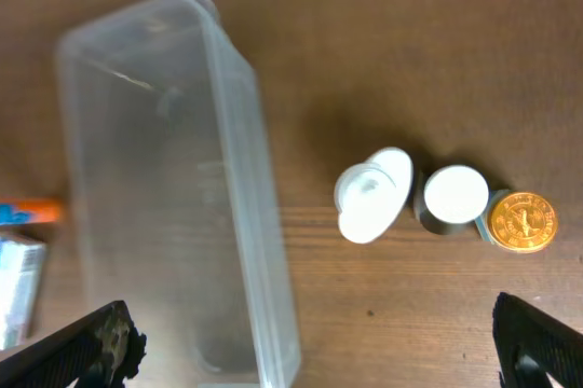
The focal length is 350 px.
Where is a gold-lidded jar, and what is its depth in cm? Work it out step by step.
Position in the image: (523, 217)
Endpoints: (522, 192), (522, 252)
Size in pixels = 252 − 192 = 60 px
Physical size ≈ 3.9 cm
Distance from the camera = focal length × physical size ÷ size in pixels = 350 × 3.9 ÷ 60 = 22.8 cm
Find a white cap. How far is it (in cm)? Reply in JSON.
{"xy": [374, 183], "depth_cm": 17.0}
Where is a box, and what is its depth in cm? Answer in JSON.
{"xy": [12, 254], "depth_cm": 37.6}
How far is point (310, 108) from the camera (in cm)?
31.8
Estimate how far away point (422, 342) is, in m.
0.287
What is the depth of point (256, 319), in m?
0.230
